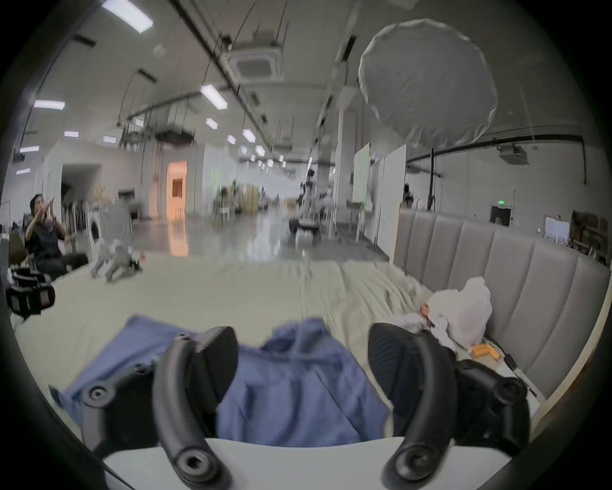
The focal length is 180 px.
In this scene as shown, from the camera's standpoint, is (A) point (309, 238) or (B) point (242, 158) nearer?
(A) point (309, 238)

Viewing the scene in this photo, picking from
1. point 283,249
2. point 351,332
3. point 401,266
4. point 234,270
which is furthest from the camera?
point 283,249

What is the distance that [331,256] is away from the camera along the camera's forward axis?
9.351 feet

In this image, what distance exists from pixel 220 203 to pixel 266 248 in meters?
3.83

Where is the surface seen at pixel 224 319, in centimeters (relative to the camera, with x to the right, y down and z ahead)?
(-24.8, 22.3, 48.3)

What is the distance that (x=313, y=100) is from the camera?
516.7 cm

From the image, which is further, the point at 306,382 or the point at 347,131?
the point at 347,131

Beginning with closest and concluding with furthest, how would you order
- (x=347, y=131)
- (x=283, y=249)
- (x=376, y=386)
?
1. (x=376, y=386)
2. (x=283, y=249)
3. (x=347, y=131)

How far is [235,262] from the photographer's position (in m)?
0.95

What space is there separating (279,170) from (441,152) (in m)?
6.99

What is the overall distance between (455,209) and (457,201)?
38.3 cm

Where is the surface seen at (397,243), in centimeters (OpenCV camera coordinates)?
(54.3, -1.4, 98.9)

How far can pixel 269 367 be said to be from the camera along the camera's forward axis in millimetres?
329

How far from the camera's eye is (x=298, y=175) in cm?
698.7

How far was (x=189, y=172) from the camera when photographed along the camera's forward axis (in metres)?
5.75

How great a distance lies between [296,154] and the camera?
7.04 meters

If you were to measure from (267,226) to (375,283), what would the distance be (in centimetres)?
458.5

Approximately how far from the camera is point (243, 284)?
0.71 m

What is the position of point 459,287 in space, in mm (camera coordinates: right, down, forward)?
(579, 157, 512)

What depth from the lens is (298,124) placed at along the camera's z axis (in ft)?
21.37

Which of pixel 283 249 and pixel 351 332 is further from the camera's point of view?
pixel 283 249

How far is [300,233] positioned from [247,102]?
4947 mm

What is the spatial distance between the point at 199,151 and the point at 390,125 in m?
7.20
